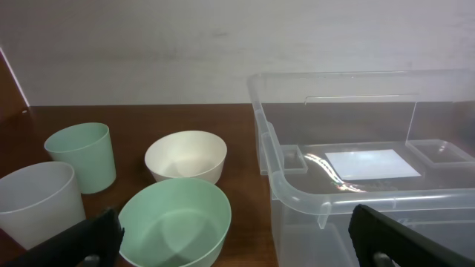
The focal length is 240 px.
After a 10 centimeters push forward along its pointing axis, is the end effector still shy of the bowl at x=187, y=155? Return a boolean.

True

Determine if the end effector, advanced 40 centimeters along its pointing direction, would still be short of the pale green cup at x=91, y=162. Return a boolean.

False

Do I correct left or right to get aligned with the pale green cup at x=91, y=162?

left

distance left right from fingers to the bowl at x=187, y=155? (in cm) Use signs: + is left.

8.6

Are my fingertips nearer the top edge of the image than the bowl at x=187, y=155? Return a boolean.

False

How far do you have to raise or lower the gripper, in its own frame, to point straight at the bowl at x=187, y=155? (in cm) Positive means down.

13.8

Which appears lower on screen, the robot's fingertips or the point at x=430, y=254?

The point at x=430, y=254

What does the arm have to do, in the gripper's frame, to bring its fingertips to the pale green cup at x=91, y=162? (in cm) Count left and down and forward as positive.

(19.5, 10.1, 19.7)

